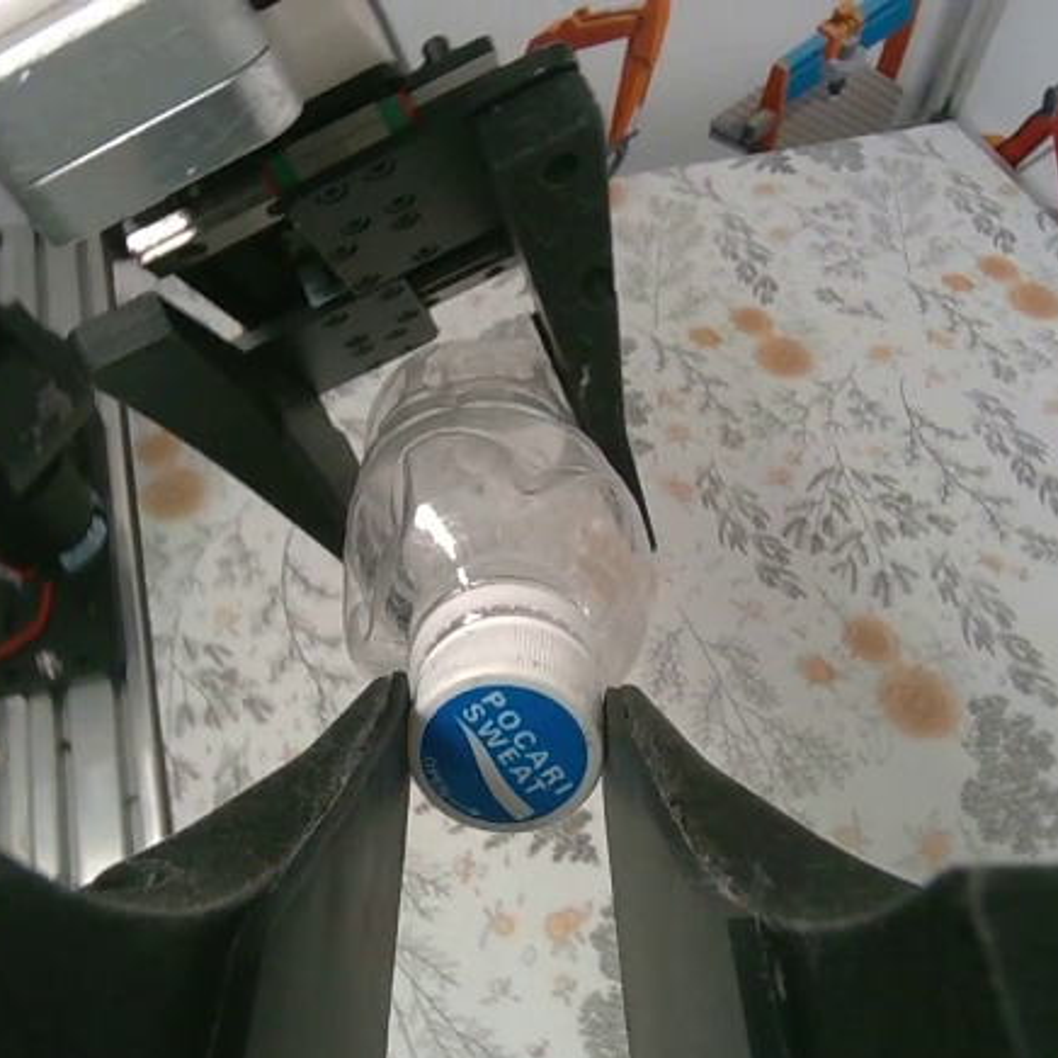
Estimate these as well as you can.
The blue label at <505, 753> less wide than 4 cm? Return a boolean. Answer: True
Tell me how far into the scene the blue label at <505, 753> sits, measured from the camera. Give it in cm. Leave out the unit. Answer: 13.9
